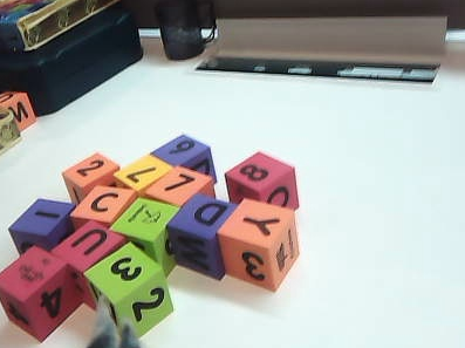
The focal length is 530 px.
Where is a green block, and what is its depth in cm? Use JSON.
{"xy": [129, 278], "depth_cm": 43.9}
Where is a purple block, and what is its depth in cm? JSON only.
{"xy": [191, 229], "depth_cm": 47.6}
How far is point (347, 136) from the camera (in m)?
0.64
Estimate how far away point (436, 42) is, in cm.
75.7
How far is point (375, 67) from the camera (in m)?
0.77
